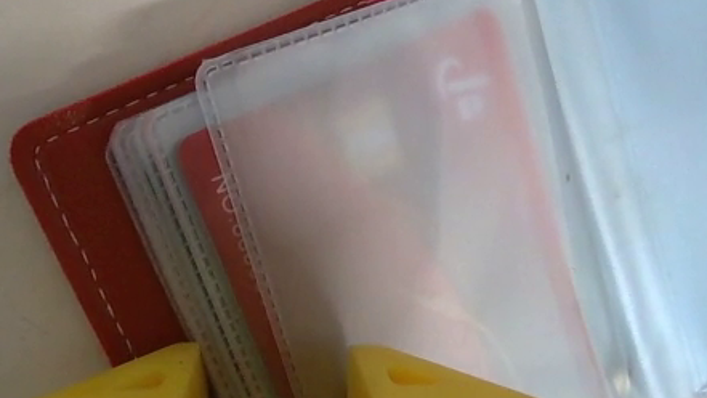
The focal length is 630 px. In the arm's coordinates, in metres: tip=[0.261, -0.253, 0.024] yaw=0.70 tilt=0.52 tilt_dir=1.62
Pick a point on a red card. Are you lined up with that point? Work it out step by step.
Red card: at (467, 87)
Where the gripper would land: (268, 366)
Error right in the picture ≈ 0.036 m
Error up in the picture ≈ 0.043 m
Picture right, in the arm's axes = (cos(yaw), sin(yaw)) = (cos(0.70), sin(0.70)) = (0.765, 0.644)
Picture up, in the arm's axes = (-sin(yaw), cos(yaw)) = (-0.644, 0.765)
Move = error right · picture right + error up · picture up = 0.036 · (0.765, 0.644) + 0.043 · (-0.644, 0.765) = (0.000, 0.056) m
Target = tip + move = (0.261, -0.253) + (0.000, 0.056) = (0.261, -0.197) m
Distance to move = √(0.000² + 0.056²) = 0.056 m
Lined up (within 0.02 m)? 0.056 ≥ 0.02, so no
